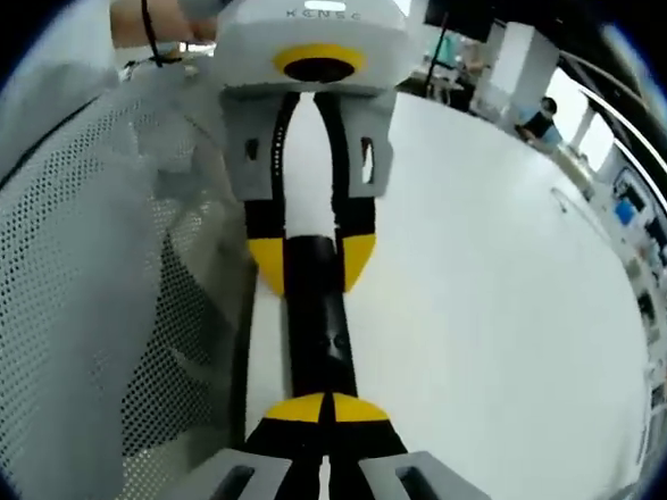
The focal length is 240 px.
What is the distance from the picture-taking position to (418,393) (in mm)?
132

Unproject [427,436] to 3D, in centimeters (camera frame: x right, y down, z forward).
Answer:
(6.4, 11.9, 11.3)

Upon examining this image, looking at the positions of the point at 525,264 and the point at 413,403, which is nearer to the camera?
the point at 413,403

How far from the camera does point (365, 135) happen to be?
0.11 m

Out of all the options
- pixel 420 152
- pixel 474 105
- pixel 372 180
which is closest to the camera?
pixel 372 180

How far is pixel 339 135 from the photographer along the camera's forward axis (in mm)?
113

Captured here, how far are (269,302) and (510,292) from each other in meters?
0.23

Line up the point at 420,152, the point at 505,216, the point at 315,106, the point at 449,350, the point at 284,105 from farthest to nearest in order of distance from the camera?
the point at 315,106
the point at 420,152
the point at 505,216
the point at 449,350
the point at 284,105

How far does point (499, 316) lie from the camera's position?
0.18 m

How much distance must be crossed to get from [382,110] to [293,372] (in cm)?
14.6

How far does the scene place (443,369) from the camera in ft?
0.47

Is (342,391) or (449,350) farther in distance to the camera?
(449,350)

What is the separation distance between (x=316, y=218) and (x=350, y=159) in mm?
103

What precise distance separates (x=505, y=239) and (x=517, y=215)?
0.304 ft

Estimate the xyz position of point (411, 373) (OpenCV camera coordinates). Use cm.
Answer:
(5.4, 8.1, 14.0)

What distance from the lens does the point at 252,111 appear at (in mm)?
97

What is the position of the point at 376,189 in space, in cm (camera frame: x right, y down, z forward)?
(2.3, -3.3, 12.5)

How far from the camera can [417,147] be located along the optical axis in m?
0.35

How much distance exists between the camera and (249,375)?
0.416 ft

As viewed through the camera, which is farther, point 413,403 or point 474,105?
point 474,105

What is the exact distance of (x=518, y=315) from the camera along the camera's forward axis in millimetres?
180

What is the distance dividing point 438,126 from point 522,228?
1.012 ft

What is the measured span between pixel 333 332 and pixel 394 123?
419mm
